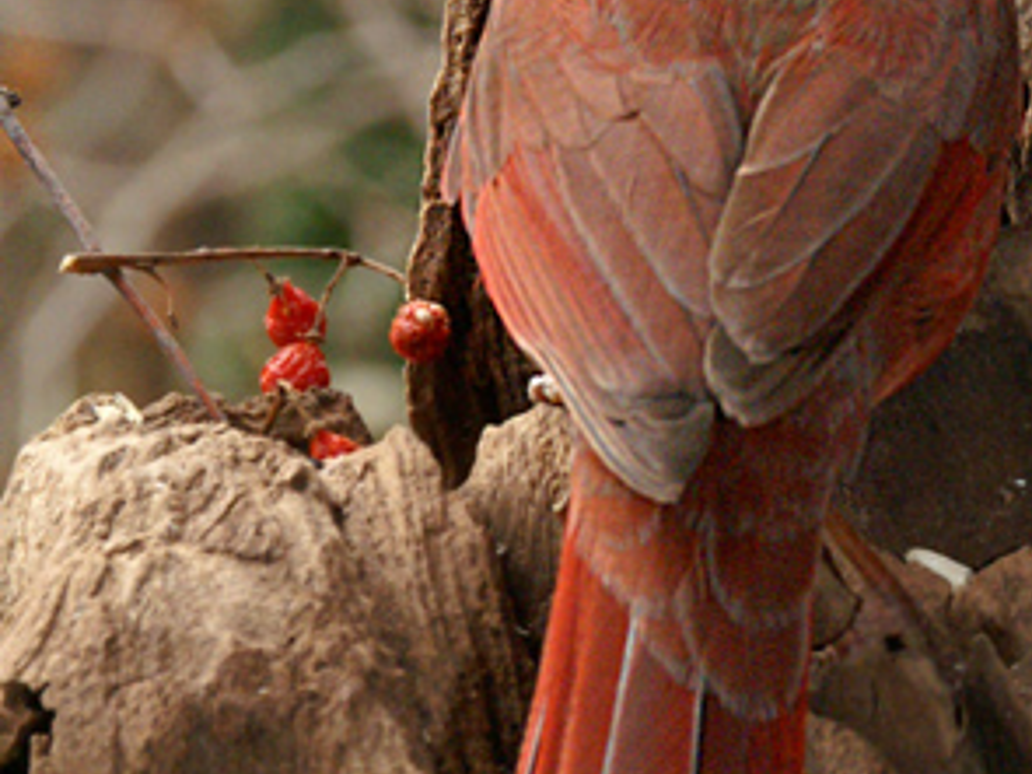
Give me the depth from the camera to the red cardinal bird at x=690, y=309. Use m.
about 0.377 metres
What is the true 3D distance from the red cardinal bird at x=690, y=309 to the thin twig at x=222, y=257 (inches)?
about 4.1 inches
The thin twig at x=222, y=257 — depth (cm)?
about 46.1 centimetres
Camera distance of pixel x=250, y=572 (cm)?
about 42.2 centimetres
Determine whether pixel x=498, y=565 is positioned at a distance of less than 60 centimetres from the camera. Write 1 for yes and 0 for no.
1
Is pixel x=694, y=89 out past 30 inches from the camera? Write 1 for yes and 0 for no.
0
